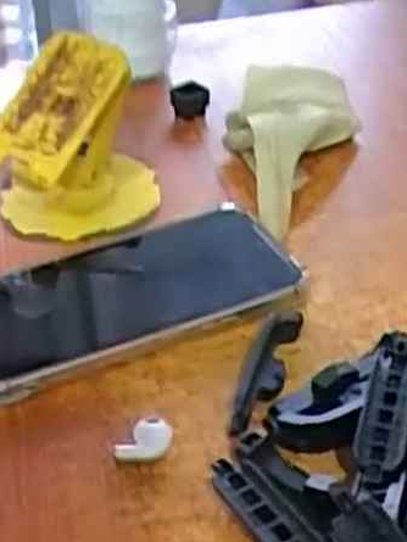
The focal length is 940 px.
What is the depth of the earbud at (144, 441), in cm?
39.0
